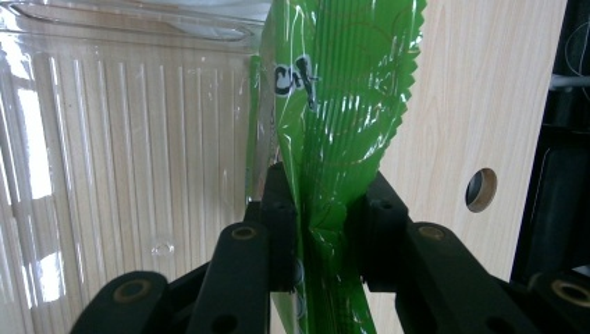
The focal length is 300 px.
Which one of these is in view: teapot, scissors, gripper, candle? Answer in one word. Gripper
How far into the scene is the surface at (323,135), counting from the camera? 0.078 m
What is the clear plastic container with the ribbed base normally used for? It is normally used for holding or storing things.
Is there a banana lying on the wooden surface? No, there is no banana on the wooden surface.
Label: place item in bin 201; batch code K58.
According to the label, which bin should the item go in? Bin 201
